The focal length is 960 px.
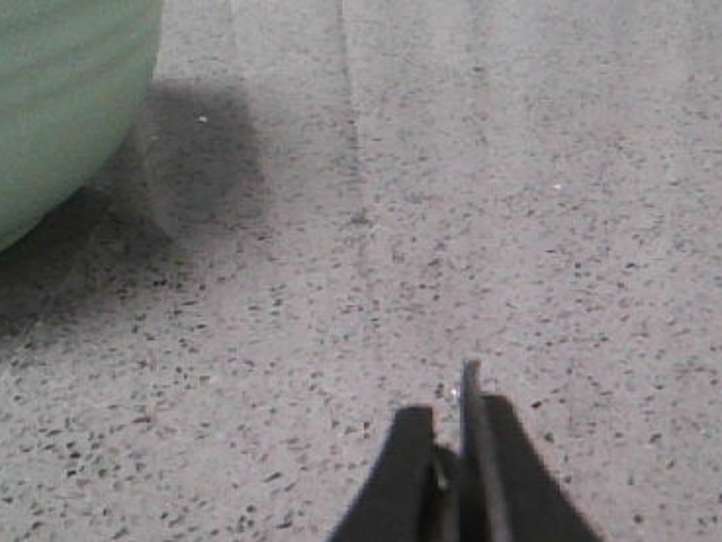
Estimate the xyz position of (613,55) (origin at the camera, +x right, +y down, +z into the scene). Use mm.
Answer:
(111, -94, 411)

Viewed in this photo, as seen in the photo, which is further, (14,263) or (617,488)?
(14,263)

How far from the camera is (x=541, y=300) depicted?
0.262m

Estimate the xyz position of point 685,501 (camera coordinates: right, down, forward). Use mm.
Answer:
(67, 48, 198)

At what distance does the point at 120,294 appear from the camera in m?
0.283

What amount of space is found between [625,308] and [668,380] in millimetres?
31

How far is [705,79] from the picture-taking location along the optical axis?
383mm

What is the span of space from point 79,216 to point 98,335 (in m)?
0.072

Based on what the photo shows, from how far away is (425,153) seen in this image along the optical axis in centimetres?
34.5

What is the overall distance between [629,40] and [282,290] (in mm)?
235

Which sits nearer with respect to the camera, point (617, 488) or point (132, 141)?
point (617, 488)

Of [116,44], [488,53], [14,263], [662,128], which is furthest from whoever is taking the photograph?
[488,53]

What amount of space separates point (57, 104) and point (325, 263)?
8.6 cm

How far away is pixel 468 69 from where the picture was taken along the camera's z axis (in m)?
0.410

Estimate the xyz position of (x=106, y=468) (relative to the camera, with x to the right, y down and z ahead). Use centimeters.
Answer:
(-5.6, 4.3, 22.3)

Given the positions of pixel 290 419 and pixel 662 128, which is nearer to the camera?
pixel 290 419

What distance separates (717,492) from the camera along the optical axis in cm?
19.9

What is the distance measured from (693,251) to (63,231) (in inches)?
7.72

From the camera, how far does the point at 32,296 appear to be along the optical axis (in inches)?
11.25

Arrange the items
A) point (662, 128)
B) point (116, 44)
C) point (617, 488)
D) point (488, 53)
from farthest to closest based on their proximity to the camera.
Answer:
point (488, 53)
point (662, 128)
point (116, 44)
point (617, 488)

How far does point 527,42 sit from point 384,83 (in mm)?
78

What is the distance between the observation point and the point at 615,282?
0.266 meters

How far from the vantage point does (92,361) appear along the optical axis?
0.843 ft
